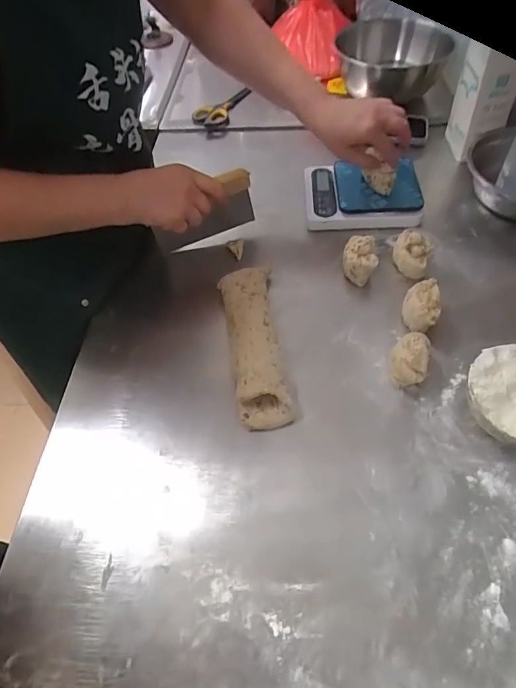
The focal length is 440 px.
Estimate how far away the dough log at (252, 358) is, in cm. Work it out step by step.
Endpoints: (238, 269), (269, 430)
Actual span ≈ 20.2 cm
Apparent span = √((269 − 238)² + (430 − 269)²) = 164 px
Distance from the camera = focal length × actual span / apparent span = 440 × 20.2 / 164 = 54.2 cm
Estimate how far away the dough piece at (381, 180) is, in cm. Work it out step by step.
Endpoints: (362, 176), (396, 176)
Actual span ≈ 5.1 cm
Apparent span = 396 − 362 = 34 px
Distance from the camera = focal length × actual span / apparent span = 440 × 5.1 / 34 = 66.0 cm
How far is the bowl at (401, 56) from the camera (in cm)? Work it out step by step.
Endpoints: (335, 45), (454, 45)
Actual span ≈ 23.3 cm
Apparent span = 454 − 335 = 119 px
Distance from the camera = focal length × actual span / apparent span = 440 × 23.3 / 119 = 86.2 cm
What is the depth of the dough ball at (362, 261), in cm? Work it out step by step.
Endpoints: (360, 235), (360, 287)
Actual span ≈ 7.2 cm
Apparent span = 287 − 235 = 52 px
Distance from the camera = focal length × actual span / apparent span = 440 × 7.2 / 52 = 60.9 cm
